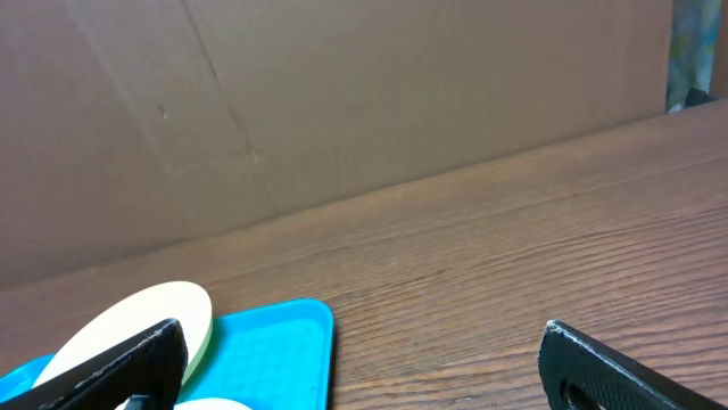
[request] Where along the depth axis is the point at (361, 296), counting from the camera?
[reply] 39.5 cm.
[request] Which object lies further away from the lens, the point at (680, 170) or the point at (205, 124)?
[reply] The point at (205, 124).
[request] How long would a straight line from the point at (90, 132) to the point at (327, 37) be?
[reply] 40.7 cm.
